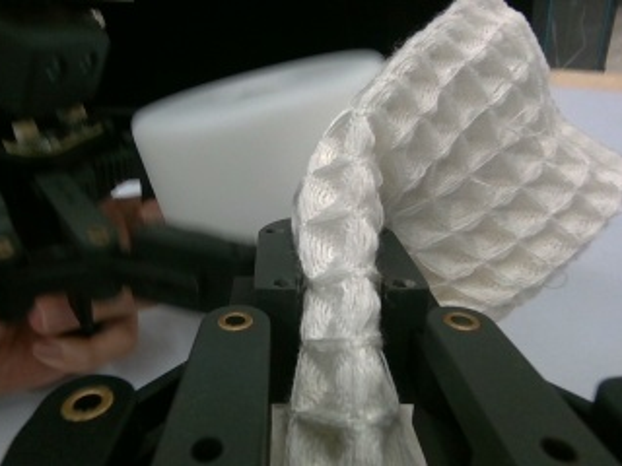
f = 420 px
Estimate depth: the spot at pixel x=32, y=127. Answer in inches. ~7 in
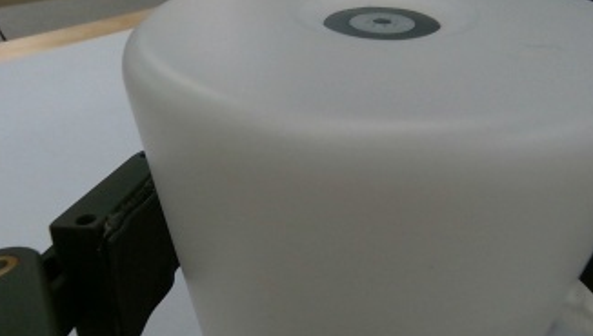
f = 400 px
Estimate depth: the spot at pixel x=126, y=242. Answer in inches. ~3 in
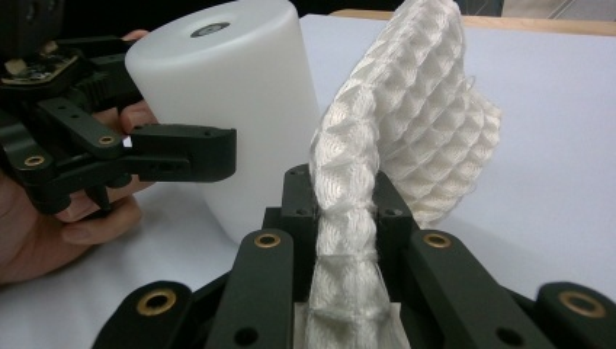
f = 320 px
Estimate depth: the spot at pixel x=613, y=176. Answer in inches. ~7 in
